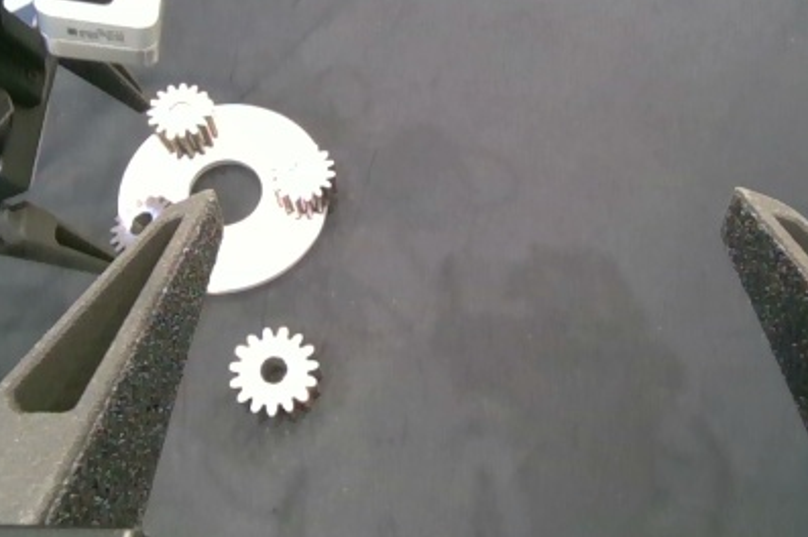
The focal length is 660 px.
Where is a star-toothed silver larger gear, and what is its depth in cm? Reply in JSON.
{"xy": [184, 125], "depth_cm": 42.5}
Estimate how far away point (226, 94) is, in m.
0.483
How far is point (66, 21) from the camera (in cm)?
27.7
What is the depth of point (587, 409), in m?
0.408
